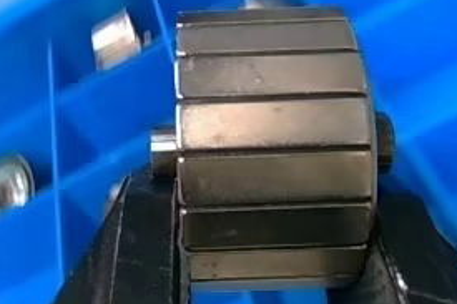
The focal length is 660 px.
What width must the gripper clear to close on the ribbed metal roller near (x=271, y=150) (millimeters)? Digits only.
30
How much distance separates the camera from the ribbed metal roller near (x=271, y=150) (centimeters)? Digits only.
8
